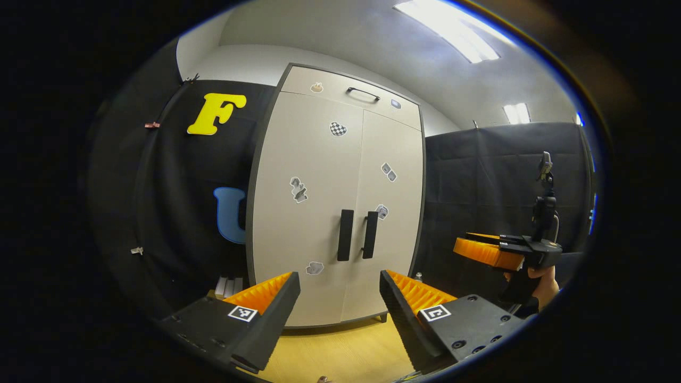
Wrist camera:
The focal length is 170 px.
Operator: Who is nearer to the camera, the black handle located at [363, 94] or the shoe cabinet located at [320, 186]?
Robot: Closer: the shoe cabinet
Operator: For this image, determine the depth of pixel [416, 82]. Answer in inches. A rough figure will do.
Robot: I'd estimate 54in.
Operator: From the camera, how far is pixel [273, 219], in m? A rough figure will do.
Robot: 0.37m from the camera.
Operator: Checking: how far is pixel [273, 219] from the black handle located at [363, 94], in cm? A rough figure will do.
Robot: It comes to 52cm.
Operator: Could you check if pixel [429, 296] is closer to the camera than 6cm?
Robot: No
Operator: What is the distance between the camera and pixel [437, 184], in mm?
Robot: It's roughly 963mm from the lens.
